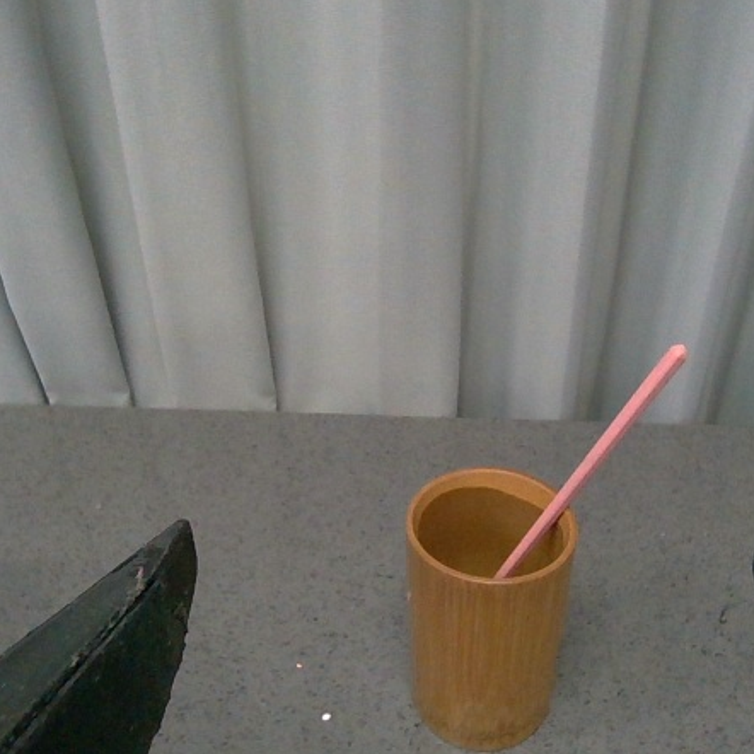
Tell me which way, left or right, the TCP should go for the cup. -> right
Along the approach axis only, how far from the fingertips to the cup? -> around 13.7 cm
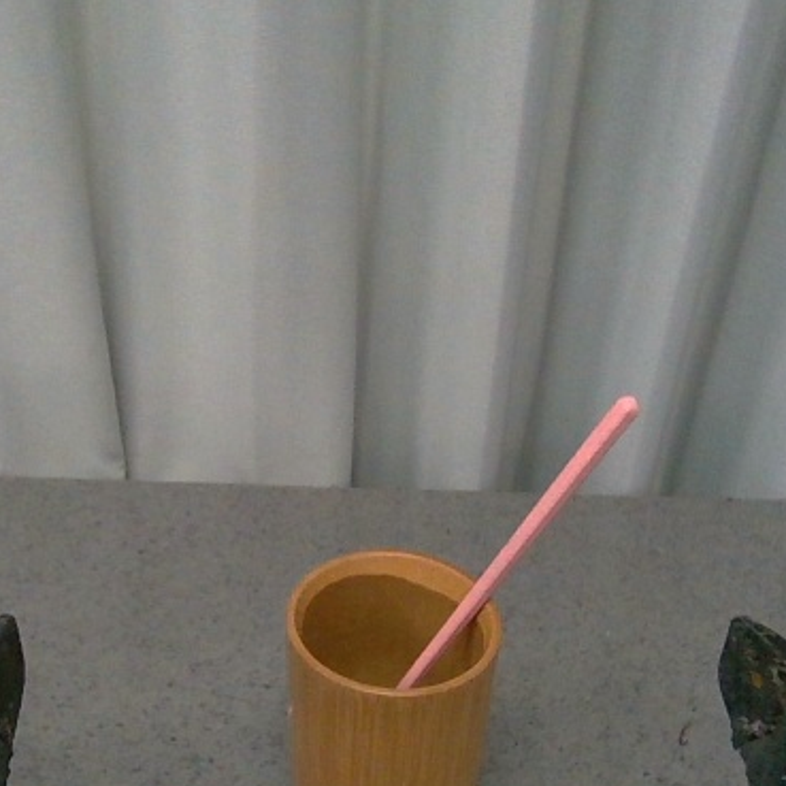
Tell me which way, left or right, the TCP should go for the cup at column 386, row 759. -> right
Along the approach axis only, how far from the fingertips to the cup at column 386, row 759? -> around 13.6 cm
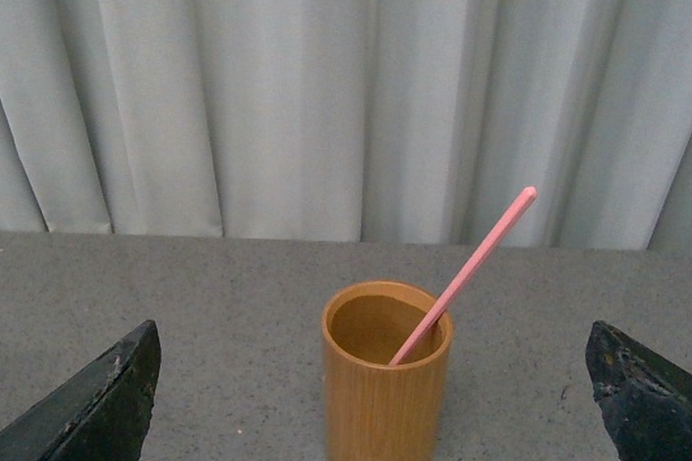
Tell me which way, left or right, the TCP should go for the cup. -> right
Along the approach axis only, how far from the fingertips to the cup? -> around 13.7 cm
